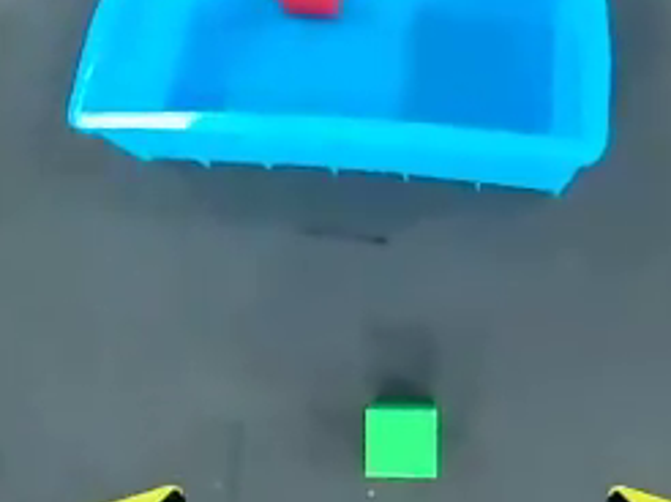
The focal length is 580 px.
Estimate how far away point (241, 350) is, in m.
0.266
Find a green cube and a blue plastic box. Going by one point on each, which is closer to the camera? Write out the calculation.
Green cube: pixel (402, 429), depth ≈ 23.2 cm
Blue plastic box: pixel (462, 66), depth ≈ 27.3 cm
Compare the depths: 23.2 < 27.3
Answer: green cube
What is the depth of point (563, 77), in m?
0.244
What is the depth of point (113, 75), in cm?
23.1
